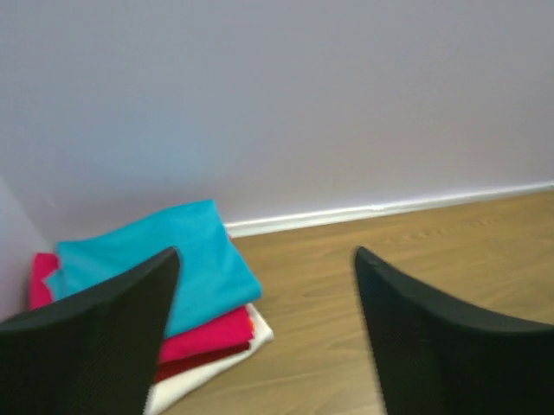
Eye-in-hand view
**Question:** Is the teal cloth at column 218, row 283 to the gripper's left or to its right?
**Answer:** left

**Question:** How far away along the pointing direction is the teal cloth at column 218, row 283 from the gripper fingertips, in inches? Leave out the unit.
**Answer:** 5.4

